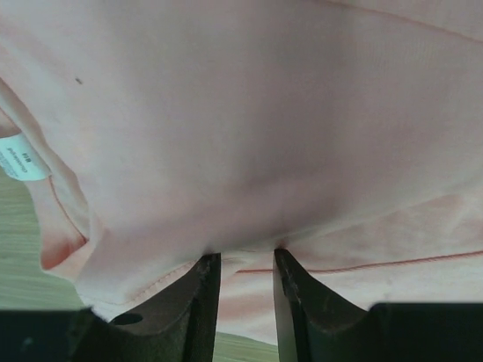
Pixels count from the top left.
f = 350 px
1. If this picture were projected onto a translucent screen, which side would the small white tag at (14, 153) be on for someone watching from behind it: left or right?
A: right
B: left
A: right
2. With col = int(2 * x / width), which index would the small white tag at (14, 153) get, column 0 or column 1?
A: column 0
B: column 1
A: column 0
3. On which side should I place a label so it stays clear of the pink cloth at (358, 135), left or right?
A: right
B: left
B: left
